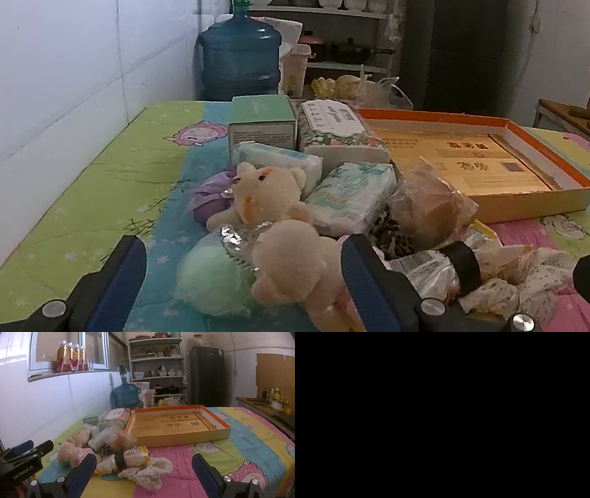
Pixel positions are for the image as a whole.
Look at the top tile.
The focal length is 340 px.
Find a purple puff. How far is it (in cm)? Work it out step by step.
Pixel: (214, 195)
Edges: (193, 214), (232, 180)
Apparent size = √((232 - 193)² + (214 - 180)²) = 52 px
True size ≈ 4.2 cm
Distance from the camera = focal length · true size / apparent size = 340 · 4.2 / 52 = 27.5 cm
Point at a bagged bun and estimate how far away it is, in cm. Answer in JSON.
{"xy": [432, 207], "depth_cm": 21.6}
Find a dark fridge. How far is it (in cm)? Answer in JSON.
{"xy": [453, 30], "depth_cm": 162.8}
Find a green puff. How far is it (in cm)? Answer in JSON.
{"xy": [211, 281], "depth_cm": 17.5}
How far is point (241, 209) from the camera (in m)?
0.243
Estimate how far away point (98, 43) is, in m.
0.386
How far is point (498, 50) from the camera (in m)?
1.621
